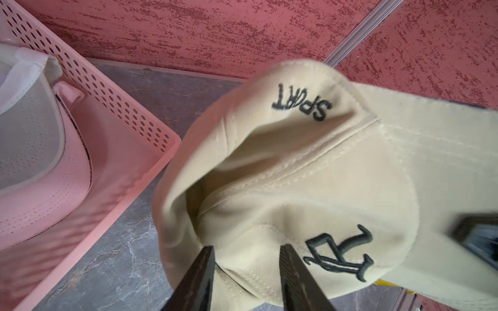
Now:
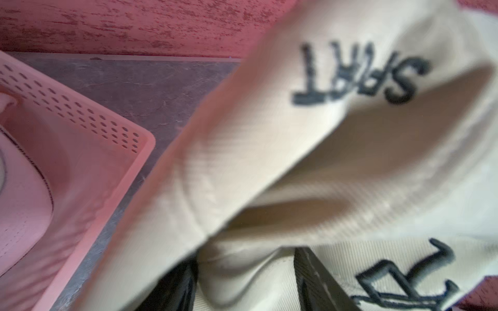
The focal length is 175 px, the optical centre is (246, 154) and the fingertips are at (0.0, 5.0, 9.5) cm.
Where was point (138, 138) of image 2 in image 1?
[167, 140]
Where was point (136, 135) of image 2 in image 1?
[166, 137]
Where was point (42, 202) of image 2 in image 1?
[83, 178]
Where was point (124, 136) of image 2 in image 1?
[157, 135]
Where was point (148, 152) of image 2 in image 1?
[174, 152]
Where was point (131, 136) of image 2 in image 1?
[162, 137]
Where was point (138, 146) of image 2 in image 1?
[166, 146]
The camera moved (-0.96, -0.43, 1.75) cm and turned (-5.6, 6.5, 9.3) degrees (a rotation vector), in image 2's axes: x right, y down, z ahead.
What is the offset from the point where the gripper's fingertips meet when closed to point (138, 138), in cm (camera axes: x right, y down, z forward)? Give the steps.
In image 1: (167, 140)
Lens distortion: small
Without the rotation = (167, 140) rotated by (5.6, -6.5, -9.3) degrees = (138, 137)
Disparity in y = 137 - 138 = -1 px, too small to triangulate
Depth by eye ≈ 25.3 cm
Right of the camera ≈ -15.7 cm
Down from the camera ≈ -2.1 cm
Offset = (right, down, depth) - fingertips = (-15.7, -2.1, 25.3) - (0.0, 5.0, 9.5) = (-15.7, -7.1, 15.8) cm
Between the fingers? no
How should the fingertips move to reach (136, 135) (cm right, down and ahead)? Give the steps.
In image 1: (166, 137)
Lens distortion: small
Without the rotation = (166, 137) rotated by (5.6, -6.5, -9.3) degrees = (136, 134)
Disparity in y = 134 - 135 = -1 px, too small to triangulate
Depth by eye ≈ 24.8 cm
Right of the camera ≈ -15.7 cm
Down from the camera ≈ -2.4 cm
Offset = (right, down, depth) - fingertips = (-15.7, -2.4, 24.8) - (0.0, 5.0, 9.5) = (-15.7, -7.4, 15.3) cm
Between the fingers? no
